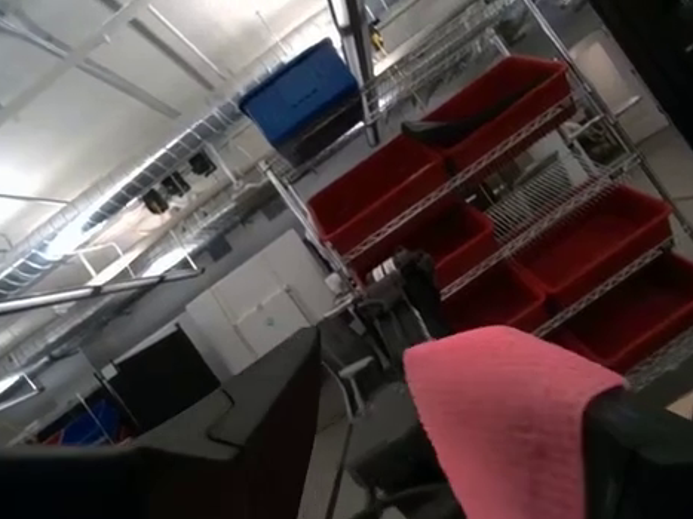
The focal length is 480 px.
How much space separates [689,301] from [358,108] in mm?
1405

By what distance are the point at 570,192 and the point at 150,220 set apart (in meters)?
3.942

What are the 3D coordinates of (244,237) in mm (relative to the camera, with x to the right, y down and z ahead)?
(-1078, -227, 5139)

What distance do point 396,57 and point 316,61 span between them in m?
2.540

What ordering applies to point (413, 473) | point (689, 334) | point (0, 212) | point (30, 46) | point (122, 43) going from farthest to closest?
point (0, 212), point (122, 43), point (30, 46), point (689, 334), point (413, 473)

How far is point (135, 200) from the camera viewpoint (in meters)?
4.075

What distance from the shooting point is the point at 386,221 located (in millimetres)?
1770

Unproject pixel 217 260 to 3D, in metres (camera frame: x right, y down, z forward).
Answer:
(-1.359, 0.008, 5.140)

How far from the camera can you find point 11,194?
3.488m

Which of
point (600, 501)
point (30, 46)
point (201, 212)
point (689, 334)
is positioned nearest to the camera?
point (600, 501)

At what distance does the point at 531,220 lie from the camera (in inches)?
76.72

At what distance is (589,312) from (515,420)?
6.437 ft

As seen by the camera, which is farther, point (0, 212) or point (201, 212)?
point (201, 212)

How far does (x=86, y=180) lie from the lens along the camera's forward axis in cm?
387.6

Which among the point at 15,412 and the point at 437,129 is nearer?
the point at 437,129

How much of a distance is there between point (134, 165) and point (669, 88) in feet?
12.912

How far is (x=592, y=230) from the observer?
1.885 m

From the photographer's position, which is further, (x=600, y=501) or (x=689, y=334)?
(x=689, y=334)

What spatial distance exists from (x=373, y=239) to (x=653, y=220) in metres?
1.021

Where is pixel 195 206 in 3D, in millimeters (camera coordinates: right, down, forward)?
(-1429, -499, 4616)

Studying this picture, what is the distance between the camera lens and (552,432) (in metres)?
0.077

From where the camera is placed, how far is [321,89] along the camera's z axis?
170.0 cm

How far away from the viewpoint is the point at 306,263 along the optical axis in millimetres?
4843
